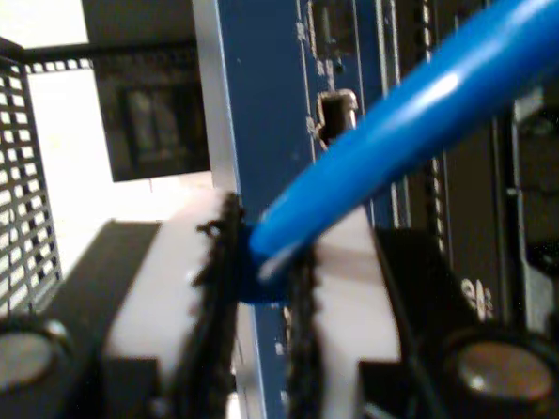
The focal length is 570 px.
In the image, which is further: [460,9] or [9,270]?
[9,270]

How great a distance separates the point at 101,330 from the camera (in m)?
0.07

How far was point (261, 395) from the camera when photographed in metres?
0.18

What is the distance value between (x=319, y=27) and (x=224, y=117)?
4.0 centimetres

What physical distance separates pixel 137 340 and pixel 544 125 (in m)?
0.14

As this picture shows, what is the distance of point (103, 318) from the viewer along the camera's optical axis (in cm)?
7.1

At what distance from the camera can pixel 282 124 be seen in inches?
6.53

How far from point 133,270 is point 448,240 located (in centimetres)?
11.0

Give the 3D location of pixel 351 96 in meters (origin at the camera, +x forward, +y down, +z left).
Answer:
(0.168, -0.033, -0.021)

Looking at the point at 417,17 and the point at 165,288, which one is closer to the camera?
the point at 165,288

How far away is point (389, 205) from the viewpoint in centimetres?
17.4

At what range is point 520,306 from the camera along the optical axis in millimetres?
172

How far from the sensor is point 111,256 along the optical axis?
3.28 inches

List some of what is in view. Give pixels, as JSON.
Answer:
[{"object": "thin bright-blue Ethernet cable", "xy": [398, 140]}]

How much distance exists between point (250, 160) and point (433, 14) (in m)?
0.07

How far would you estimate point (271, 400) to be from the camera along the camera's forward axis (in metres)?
0.18

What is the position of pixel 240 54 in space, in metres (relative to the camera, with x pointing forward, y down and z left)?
(0.161, -0.044, 0.011)

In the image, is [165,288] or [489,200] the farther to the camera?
[489,200]
